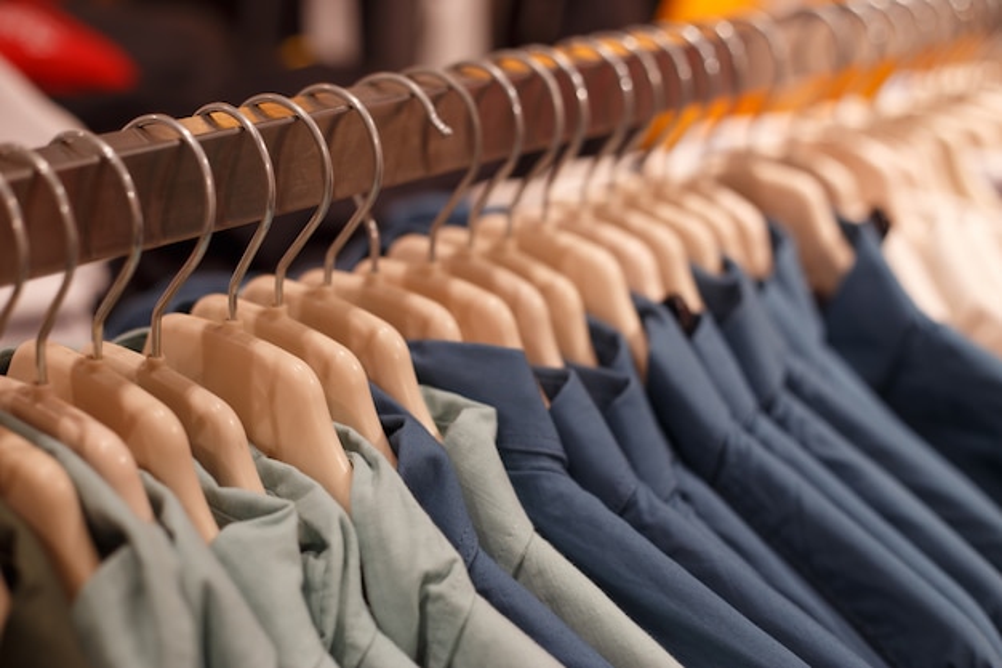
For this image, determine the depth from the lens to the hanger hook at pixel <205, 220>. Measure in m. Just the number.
0.797
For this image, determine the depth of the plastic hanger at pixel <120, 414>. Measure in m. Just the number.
0.759
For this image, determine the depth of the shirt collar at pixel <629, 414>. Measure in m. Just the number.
0.913
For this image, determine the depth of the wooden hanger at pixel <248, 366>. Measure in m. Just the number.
0.815
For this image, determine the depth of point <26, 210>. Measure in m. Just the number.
0.731
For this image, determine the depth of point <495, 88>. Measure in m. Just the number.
0.952
